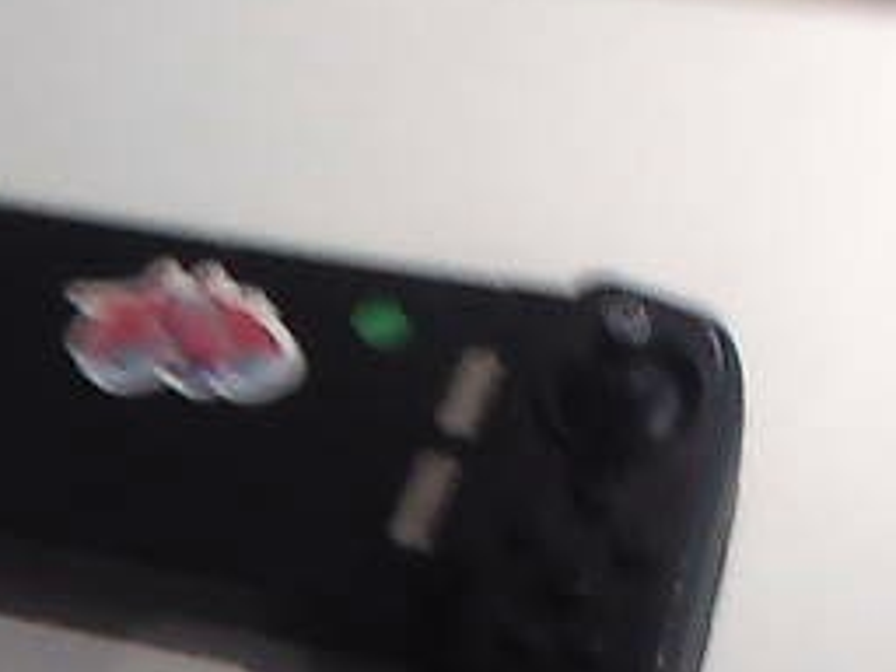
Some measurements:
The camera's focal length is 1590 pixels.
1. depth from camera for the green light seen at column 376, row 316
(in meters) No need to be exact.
0.32
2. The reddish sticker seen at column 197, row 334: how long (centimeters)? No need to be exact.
4
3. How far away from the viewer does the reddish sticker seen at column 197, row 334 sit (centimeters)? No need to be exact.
31
